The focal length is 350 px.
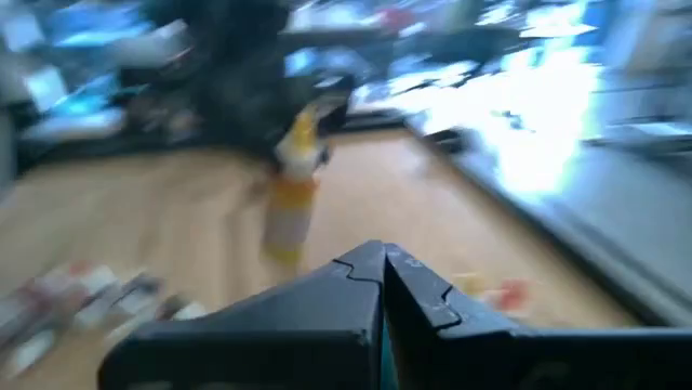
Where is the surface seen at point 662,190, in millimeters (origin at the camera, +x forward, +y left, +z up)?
(2351, -2092, 41)

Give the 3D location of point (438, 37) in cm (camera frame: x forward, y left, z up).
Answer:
(252.4, -61.7, 114.6)

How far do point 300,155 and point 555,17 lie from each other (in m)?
3.725

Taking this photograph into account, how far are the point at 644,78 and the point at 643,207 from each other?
2350 mm

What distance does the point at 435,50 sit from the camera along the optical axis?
3.048 meters

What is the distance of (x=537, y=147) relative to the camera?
110.78 inches

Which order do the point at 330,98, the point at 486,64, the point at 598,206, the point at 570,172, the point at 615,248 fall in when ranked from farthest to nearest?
the point at 486,64
the point at 570,172
the point at 598,206
the point at 615,248
the point at 330,98

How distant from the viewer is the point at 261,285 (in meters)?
0.404

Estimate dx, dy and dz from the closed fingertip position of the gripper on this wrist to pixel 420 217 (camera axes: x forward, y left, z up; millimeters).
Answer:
(420, -90, -13)

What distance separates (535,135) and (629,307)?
118.65 inches

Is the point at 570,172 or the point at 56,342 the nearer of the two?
the point at 56,342

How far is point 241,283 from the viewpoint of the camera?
40.7 centimetres

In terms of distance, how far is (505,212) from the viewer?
1.786ft

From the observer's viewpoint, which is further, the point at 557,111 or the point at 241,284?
the point at 557,111

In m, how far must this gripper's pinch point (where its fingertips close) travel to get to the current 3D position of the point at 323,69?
0.241

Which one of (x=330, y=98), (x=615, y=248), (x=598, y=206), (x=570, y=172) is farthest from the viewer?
(x=570, y=172)

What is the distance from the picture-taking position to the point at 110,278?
0.402 m

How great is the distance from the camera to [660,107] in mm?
3111

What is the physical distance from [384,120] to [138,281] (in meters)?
0.584

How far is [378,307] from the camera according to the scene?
7.0 cm

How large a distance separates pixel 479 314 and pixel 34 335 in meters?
0.428

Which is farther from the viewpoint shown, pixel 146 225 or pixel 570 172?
pixel 570 172

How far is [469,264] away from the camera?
17.64 inches

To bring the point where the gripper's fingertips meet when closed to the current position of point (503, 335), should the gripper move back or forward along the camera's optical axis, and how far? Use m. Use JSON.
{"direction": "back", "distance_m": 0.072}

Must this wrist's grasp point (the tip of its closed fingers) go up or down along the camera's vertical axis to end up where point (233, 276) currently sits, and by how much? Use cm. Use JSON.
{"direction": "down", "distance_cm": 7.7}

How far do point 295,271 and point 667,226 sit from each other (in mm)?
2468

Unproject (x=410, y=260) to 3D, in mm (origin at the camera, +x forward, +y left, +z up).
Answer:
(89, -15, -16)
